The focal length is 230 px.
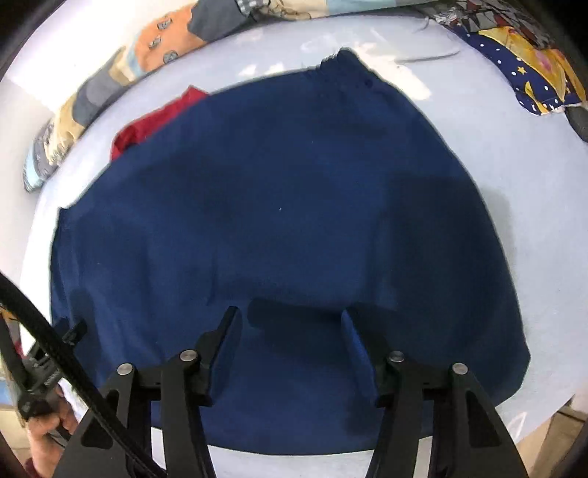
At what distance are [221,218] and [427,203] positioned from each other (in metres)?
0.142

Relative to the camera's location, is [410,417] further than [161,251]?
No

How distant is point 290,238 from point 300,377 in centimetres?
8.5

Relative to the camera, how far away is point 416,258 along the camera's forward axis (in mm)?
123

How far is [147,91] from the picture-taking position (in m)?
0.328

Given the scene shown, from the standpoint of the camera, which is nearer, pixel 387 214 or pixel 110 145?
pixel 387 214

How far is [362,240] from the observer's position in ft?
0.431

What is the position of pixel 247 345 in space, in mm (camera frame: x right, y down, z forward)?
(-28, 57, 133)

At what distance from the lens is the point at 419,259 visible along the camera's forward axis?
0.400 ft

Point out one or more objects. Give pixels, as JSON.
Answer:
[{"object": "star-print fabric", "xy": [529, 70]}]

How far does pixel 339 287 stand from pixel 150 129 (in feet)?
0.988

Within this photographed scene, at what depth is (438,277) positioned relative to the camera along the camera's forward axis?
118 millimetres

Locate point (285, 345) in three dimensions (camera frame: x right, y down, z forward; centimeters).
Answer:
(-0.4, 5.4, 12.9)

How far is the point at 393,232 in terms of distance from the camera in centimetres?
12.9

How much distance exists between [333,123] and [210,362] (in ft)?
0.565

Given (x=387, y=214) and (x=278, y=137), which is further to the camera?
(x=278, y=137)

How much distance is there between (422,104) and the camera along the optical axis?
163 mm

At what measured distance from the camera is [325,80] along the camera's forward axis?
164 mm
